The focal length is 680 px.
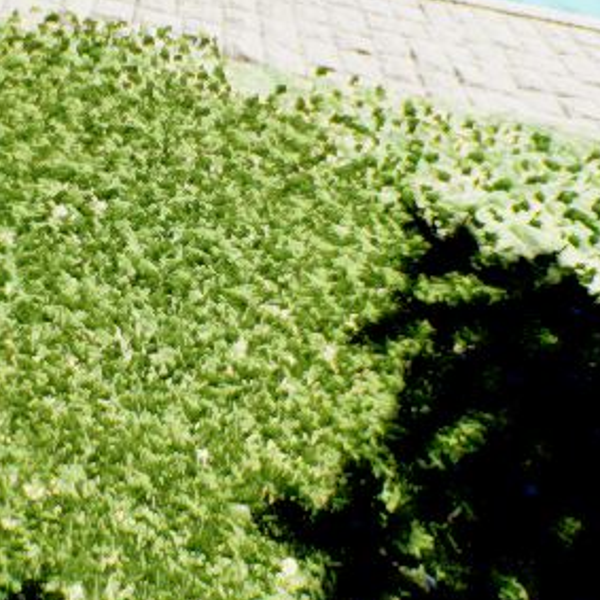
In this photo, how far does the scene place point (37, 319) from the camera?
10.9 ft

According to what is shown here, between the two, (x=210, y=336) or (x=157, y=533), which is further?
(x=210, y=336)

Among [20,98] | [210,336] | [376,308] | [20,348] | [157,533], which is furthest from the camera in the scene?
[20,98]

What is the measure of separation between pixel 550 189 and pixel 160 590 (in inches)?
176

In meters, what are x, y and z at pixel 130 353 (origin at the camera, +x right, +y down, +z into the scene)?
(-0.89, 0.27, 3.47)

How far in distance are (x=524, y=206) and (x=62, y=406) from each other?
385 cm

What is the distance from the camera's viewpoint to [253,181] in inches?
185

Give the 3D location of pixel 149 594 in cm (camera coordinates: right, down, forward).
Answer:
(-60, 113, 270)

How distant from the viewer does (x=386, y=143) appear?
5598 millimetres

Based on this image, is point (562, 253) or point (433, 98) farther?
point (433, 98)

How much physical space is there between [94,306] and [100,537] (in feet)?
4.05

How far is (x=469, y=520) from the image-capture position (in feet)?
11.2

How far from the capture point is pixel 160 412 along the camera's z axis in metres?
3.26

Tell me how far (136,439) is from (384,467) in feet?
3.93

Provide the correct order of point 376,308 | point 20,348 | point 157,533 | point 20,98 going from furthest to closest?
point 20,98 > point 376,308 > point 20,348 > point 157,533

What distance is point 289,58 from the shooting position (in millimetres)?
6094

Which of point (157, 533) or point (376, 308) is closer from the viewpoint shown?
point (157, 533)

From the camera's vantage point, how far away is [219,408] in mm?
3414

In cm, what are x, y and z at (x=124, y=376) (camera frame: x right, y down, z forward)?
(-89, 37, 332)

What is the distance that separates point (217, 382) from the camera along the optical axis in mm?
3491

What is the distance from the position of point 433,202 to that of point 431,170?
16.2 inches

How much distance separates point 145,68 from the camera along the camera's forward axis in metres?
5.19

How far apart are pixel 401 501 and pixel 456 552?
0.31 m
